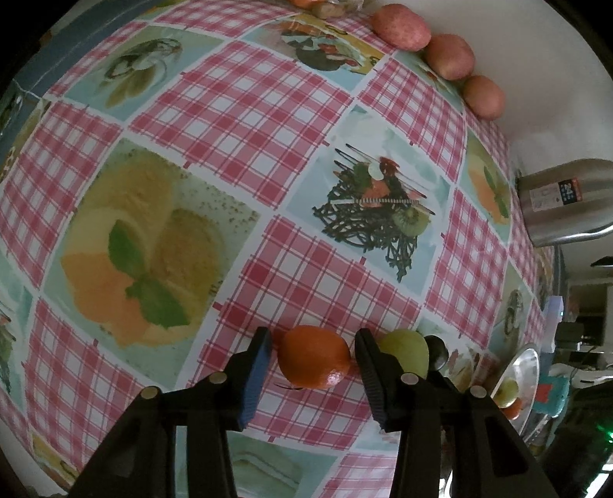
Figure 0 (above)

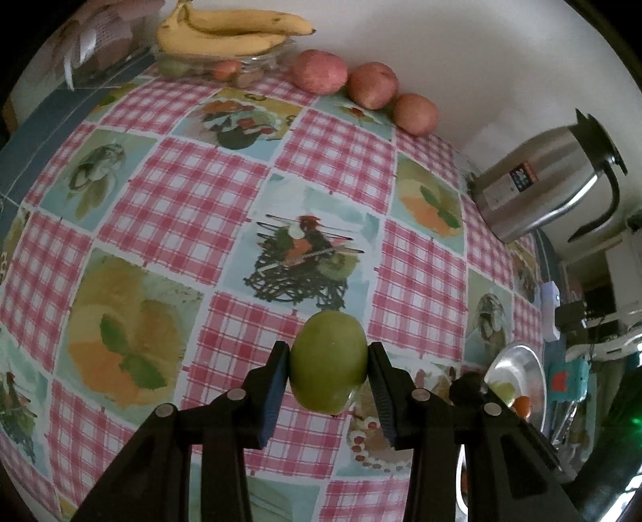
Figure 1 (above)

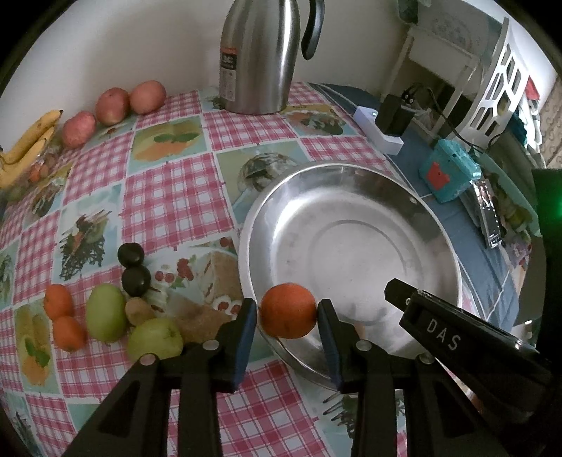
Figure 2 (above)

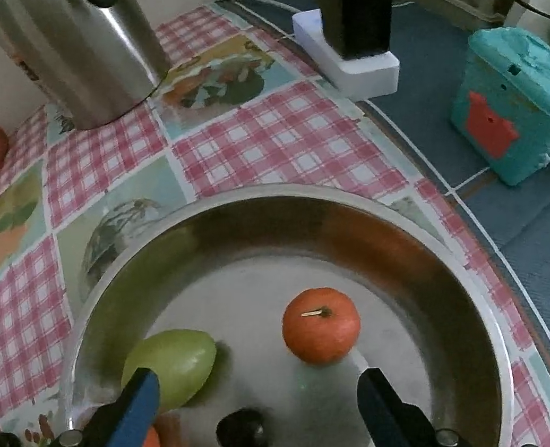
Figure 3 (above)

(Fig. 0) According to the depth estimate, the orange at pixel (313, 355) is 0.101 m from the camera.
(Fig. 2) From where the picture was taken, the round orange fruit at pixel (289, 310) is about 0.109 m away.
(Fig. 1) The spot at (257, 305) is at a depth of 0.177 m.
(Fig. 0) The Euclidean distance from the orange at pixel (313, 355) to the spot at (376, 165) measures 0.137 m.
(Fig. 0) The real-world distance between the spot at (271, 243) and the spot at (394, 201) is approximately 0.096 m.
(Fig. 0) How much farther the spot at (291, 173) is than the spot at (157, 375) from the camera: 0.043 m.
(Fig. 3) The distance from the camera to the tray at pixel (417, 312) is 0.153 m.
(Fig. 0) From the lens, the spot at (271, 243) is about 0.134 m away.
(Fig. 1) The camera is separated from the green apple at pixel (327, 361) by 0.103 m.
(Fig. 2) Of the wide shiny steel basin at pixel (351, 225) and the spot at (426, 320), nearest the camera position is the spot at (426, 320).
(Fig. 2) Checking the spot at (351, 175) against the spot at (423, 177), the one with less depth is the spot at (351, 175).
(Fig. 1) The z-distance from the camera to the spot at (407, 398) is 0.073 m.
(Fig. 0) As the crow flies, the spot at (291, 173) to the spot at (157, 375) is 0.145 m.
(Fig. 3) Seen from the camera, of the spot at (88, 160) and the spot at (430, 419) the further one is the spot at (88, 160).
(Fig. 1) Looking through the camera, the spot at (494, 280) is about 0.290 m away.
